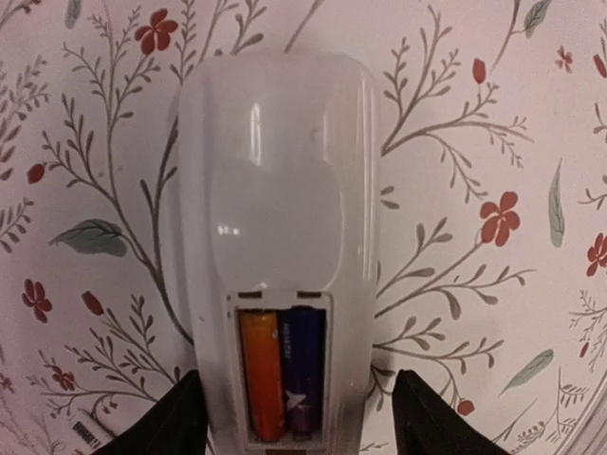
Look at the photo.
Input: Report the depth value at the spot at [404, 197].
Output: about 9.0 cm
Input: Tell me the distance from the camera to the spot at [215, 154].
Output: about 6.7 cm
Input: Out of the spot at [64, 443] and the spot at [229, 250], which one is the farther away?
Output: the spot at [64, 443]
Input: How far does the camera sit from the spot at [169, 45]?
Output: about 8.0 cm
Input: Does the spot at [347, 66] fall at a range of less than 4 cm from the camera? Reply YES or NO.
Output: NO
